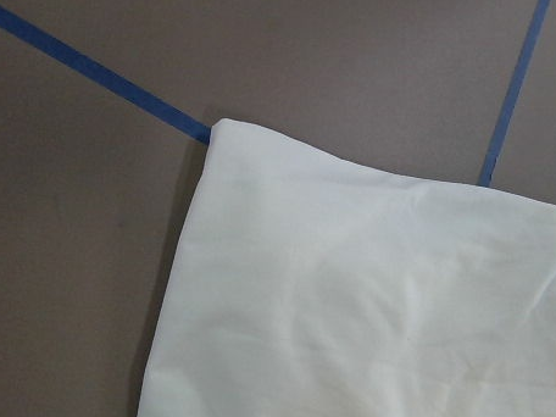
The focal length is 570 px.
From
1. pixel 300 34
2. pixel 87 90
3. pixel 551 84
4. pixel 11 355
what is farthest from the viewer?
pixel 551 84

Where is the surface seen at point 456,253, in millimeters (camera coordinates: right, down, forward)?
(120, 30, 376)

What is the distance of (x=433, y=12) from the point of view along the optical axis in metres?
0.411

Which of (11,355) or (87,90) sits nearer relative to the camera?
(11,355)

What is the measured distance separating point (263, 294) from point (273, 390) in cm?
5.2

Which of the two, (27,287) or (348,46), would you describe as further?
(348,46)

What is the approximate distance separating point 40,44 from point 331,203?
18.6 cm

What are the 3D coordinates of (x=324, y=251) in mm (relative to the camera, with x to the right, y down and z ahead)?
(28, 26, 337)

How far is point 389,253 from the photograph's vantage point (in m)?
0.354

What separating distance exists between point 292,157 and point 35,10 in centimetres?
16.5

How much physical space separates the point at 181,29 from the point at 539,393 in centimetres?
33.1

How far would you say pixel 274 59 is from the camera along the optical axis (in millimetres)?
359

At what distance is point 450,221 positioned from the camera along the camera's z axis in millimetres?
381

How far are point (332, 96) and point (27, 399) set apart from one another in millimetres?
244

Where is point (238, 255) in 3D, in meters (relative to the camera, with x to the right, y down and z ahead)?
(-0.022, 0.026, 0.320)

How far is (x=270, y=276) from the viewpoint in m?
0.321

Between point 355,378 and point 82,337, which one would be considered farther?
point 355,378

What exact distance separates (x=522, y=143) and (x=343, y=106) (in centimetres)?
15.0

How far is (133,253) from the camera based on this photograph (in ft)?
1.005

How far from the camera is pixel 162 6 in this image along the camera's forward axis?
0.339 metres

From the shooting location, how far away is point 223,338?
309 mm

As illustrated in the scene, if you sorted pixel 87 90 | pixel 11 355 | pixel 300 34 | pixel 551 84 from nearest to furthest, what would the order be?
pixel 11 355 → pixel 87 90 → pixel 300 34 → pixel 551 84

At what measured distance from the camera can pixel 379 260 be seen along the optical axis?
35.0cm
